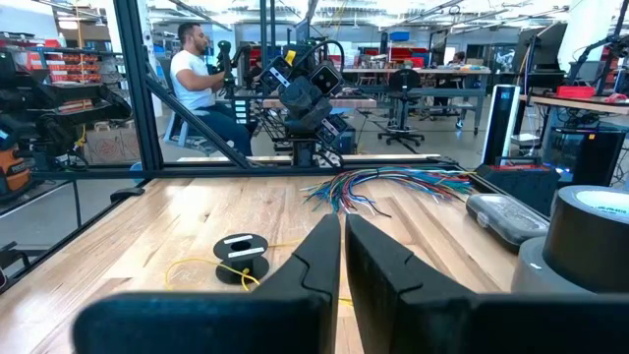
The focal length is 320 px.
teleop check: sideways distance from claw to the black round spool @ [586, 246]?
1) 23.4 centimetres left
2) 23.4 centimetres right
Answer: 2)
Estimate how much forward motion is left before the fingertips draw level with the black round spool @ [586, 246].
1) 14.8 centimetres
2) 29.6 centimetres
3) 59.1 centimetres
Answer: 1)
